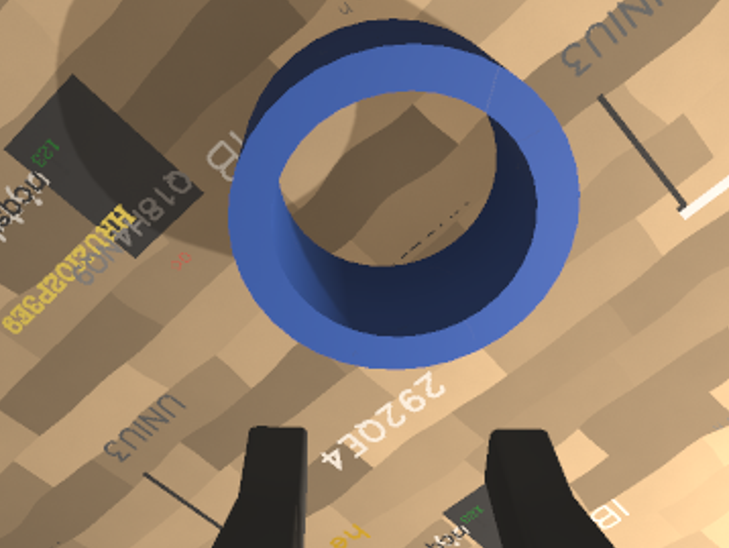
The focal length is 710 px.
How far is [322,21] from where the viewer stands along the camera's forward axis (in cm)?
21.9

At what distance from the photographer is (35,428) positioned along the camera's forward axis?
284mm

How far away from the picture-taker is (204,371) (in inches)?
10.92

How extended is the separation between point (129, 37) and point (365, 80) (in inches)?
3.39

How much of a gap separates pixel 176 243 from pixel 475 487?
0.168m

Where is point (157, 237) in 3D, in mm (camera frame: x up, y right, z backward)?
(13, -74, -250)

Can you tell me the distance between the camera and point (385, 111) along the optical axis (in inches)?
9.23

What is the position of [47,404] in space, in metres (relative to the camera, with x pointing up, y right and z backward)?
(-0.052, -0.126, -0.279)

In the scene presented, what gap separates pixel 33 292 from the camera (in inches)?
10.08

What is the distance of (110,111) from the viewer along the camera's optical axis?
0.746 feet

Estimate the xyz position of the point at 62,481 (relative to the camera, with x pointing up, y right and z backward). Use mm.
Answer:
(-87, -127, -298)

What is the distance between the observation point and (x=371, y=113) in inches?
9.23

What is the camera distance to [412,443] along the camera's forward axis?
301mm

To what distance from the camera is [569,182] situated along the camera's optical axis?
0.654ft
